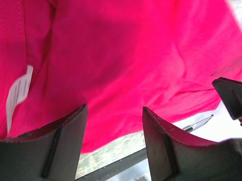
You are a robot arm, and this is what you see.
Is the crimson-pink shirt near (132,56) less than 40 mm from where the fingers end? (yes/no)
No

